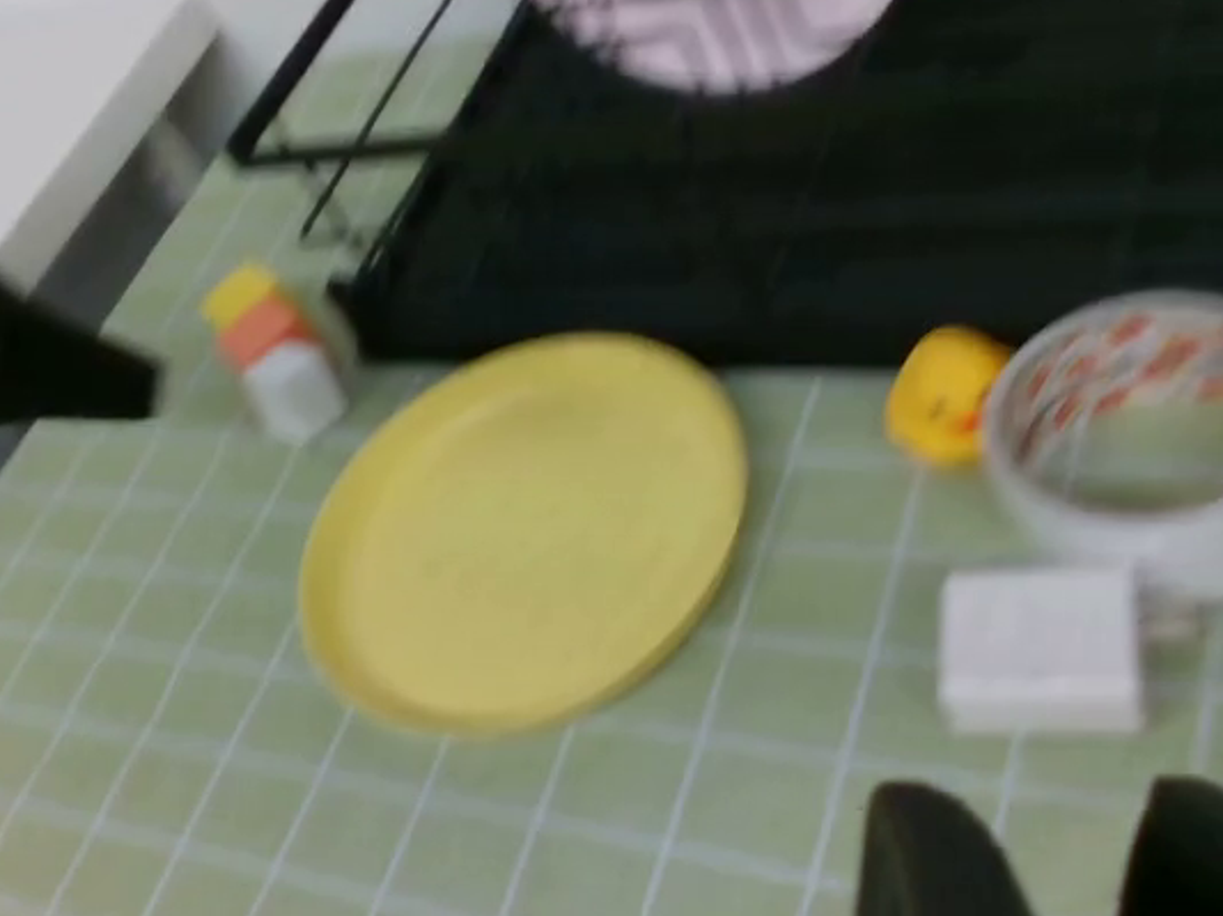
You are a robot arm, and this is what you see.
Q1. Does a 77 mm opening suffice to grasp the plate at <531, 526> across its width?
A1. No.

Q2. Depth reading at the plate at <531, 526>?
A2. Approximately 527 mm.

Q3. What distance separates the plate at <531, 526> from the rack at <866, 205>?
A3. Approximately 174 mm.

